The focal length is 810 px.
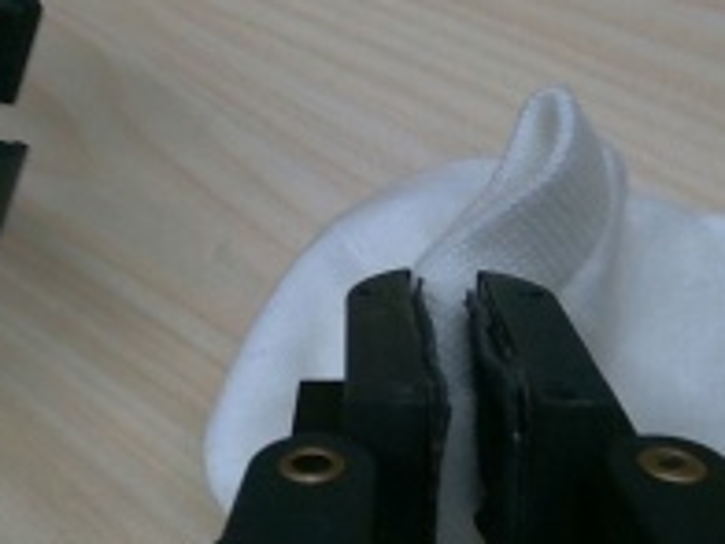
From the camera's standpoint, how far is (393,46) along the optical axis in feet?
0.63

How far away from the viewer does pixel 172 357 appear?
0.16m

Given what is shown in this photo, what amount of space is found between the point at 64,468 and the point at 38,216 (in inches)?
2.38

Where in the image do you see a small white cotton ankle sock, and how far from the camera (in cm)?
(549, 272), 9.3 cm

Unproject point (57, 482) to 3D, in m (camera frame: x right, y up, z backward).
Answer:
(-0.058, -0.040, -0.152)

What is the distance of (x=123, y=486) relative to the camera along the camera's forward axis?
15.0 cm

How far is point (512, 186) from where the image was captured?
90 millimetres

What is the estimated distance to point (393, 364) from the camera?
0.07 metres

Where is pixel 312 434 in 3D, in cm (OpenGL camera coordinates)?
(-0.4, -1.4, -6.9)

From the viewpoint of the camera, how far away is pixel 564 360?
0.07 m

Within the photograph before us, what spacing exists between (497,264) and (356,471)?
3.4 cm

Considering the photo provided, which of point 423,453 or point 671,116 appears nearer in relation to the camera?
point 423,453

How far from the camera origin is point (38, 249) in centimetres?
17.9

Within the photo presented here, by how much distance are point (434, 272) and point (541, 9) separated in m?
0.12

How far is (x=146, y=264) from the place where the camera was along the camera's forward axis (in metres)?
0.17

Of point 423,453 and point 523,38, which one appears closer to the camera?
point 423,453

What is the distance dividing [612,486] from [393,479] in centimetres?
2.0

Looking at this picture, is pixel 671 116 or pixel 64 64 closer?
pixel 671 116
